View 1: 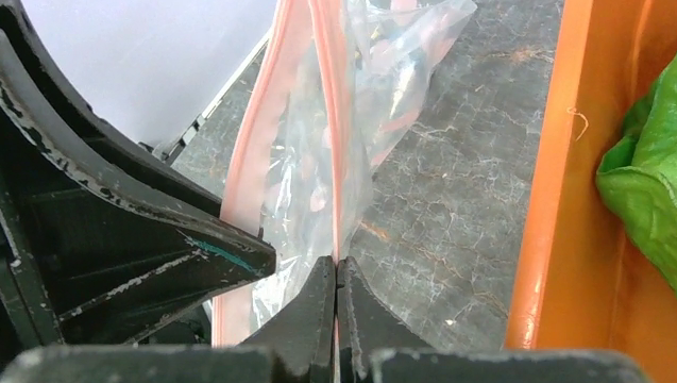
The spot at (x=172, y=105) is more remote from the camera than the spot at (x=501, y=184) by 28.9 centimeters.
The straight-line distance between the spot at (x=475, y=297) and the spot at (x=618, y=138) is 15.3 centimeters.
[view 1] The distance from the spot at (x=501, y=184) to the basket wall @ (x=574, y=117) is 18.7 centimeters.
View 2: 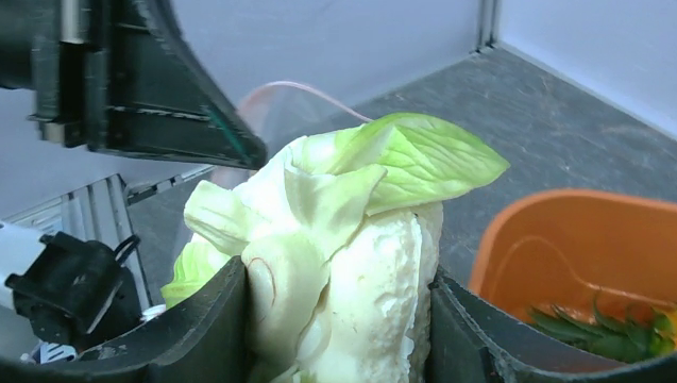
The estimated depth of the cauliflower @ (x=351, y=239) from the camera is 12.0 centimeters.
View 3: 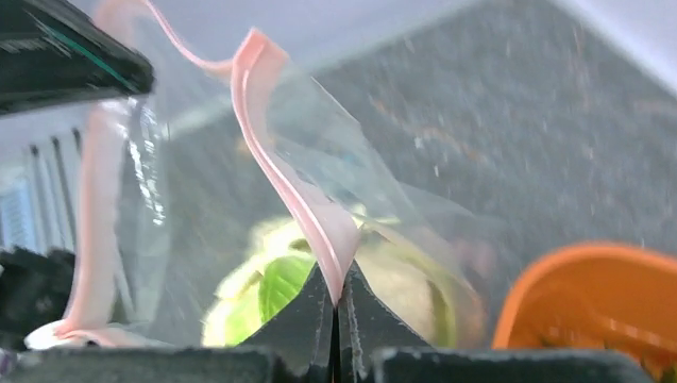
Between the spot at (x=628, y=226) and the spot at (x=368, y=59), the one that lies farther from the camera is the spot at (x=368, y=59).
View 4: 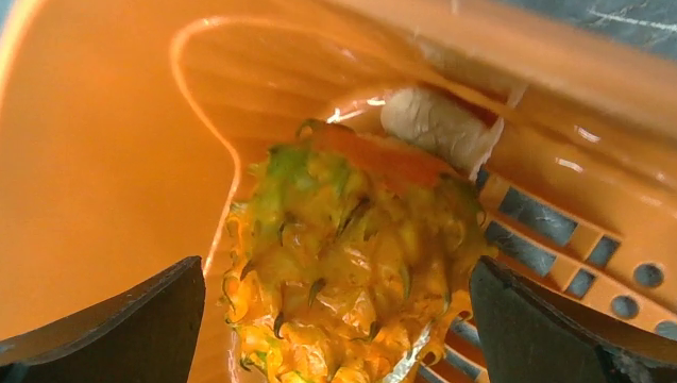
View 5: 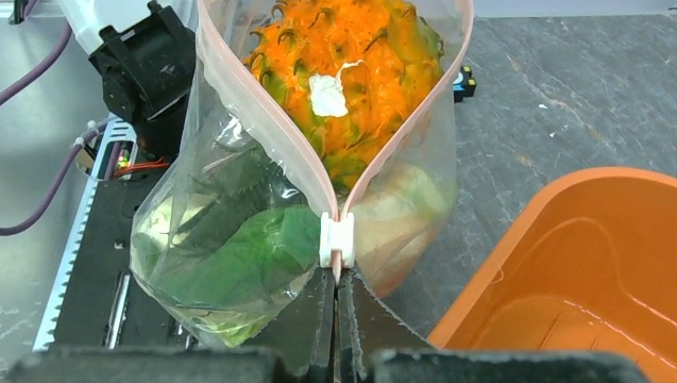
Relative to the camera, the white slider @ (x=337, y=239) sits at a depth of 12.5 centimeters.
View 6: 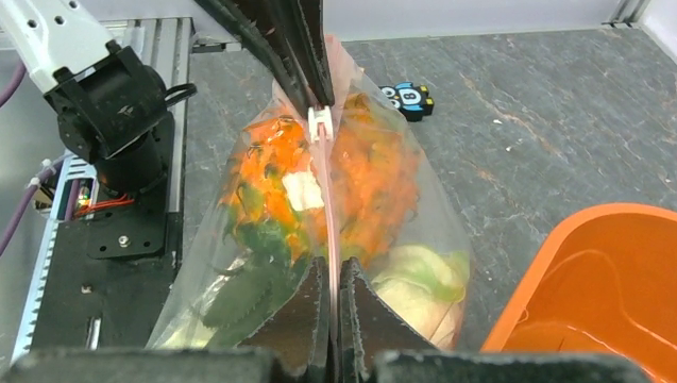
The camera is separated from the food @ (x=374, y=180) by 22.8 centimeters.
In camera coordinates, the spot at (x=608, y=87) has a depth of 63.6 centimeters.
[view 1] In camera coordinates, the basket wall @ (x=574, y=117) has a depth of 13.3 centimeters.
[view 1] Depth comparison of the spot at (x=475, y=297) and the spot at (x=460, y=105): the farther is the spot at (x=460, y=105).
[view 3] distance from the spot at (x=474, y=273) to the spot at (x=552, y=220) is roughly 11.0 centimeters
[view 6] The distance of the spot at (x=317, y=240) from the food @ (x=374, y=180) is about 4.5 centimeters.
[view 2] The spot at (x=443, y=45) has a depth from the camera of 88.2 centimeters.
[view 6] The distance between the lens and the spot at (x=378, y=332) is 8.5 centimeters.
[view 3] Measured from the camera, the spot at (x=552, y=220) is 50.3 centimeters away.
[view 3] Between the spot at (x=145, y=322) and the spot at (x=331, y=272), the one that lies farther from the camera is the spot at (x=145, y=322).
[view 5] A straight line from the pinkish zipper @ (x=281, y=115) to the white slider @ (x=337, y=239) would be 4.5 centimeters long.
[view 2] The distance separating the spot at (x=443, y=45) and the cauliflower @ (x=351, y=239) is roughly 83.9 centimeters.
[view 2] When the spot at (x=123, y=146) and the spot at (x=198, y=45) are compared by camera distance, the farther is the spot at (x=198, y=45).
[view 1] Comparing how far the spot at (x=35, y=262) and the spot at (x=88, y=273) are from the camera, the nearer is the spot at (x=35, y=262).
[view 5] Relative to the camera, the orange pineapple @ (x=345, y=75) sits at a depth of 21.1 centimeters.
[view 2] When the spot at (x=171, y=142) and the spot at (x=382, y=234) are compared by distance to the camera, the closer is the spot at (x=382, y=234).
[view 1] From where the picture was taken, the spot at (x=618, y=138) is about 17.4 centimeters away.
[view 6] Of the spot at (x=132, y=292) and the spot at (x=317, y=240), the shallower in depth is the spot at (x=317, y=240).
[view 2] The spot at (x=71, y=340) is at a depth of 42.3 centimeters.
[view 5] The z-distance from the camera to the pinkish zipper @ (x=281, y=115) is 14.4 centimeters.
